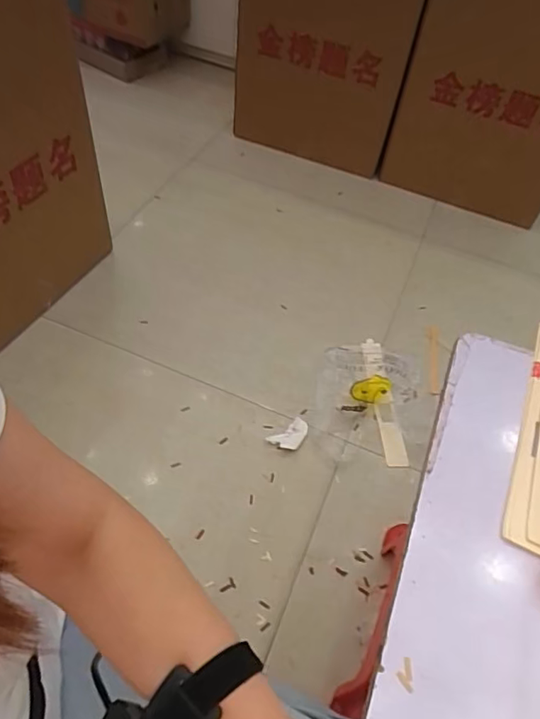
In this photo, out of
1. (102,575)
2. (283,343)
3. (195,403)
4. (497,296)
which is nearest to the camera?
(102,575)

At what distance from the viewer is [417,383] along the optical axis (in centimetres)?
123.4

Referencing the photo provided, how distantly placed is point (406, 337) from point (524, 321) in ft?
1.200

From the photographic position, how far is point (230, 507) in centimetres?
100.7

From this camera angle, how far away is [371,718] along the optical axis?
0.415 metres

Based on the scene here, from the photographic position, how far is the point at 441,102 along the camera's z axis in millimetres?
1459

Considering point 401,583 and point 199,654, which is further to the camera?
point 401,583

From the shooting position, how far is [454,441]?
0.582 metres

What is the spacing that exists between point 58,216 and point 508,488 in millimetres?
1038

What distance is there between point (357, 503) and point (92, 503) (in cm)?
78.6

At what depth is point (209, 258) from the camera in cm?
148.1

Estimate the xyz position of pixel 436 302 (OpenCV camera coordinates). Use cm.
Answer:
(45.3, -15.5, 141.5)

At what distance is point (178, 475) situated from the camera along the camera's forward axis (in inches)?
40.92

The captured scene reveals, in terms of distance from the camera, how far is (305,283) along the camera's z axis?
1436mm

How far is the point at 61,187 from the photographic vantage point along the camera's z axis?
45.32 inches

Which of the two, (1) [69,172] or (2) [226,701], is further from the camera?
(1) [69,172]

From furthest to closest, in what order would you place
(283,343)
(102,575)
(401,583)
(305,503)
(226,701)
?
(283,343)
(305,503)
(401,583)
(102,575)
(226,701)

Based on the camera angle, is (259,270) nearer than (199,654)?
No

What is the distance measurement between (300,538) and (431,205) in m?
1.161

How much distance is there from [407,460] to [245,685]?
863 millimetres

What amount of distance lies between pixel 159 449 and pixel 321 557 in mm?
385

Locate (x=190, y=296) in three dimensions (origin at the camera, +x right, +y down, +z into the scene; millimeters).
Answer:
(-210, -165, 1373)

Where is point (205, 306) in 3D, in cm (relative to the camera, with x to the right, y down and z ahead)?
(-16.7, -13.9, 135.4)
